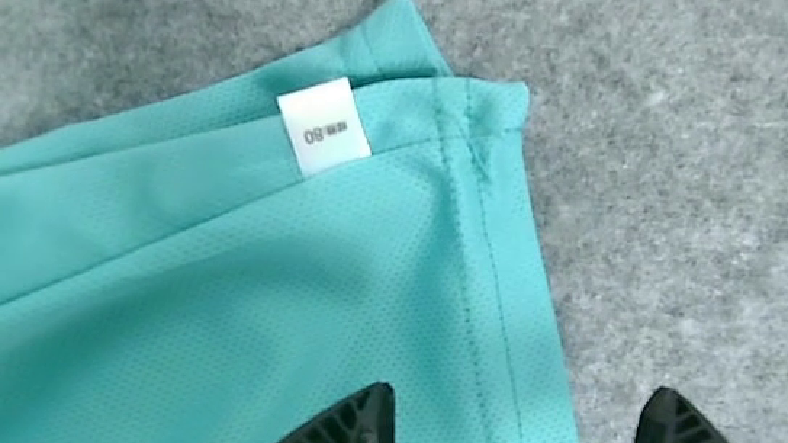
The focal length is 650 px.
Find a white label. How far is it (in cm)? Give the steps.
Pixel: (321, 114)
Edge pixels: (311, 87), (336, 163)
Size in the image = √((336 − 311)² + (163 − 87)²) = 80 px
Real size ≈ 1.9 cm
Distance = focal length × real size / size in the image = 650 × 1.9 / 80 = 15.4 cm
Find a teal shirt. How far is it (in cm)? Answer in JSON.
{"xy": [198, 294], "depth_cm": 15.6}
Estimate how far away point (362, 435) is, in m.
0.11
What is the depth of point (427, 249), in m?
0.15
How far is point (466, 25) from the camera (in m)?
0.16
